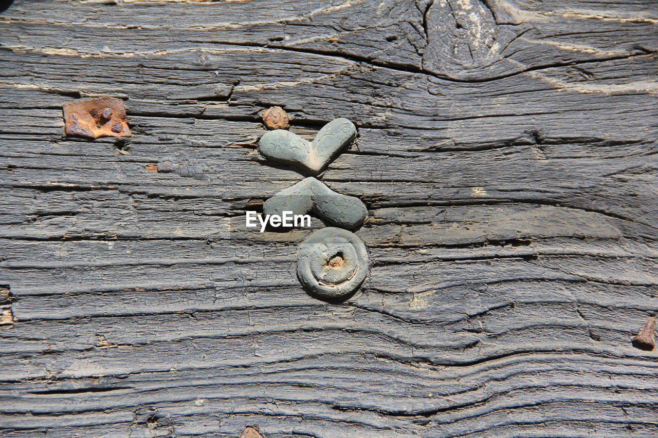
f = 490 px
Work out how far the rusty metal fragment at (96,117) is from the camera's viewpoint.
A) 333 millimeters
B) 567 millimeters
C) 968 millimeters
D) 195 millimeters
D)
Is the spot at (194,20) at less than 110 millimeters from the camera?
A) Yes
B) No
B)
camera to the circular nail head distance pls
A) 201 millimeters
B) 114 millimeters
A)
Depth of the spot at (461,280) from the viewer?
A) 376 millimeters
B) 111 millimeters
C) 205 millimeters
C)
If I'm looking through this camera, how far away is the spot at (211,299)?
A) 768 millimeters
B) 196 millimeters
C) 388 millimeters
B)
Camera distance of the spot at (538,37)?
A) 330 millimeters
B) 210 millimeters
B)
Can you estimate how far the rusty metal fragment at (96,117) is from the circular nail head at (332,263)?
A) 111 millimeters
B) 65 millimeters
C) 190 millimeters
A)
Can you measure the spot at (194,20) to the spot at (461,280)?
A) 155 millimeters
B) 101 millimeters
A)
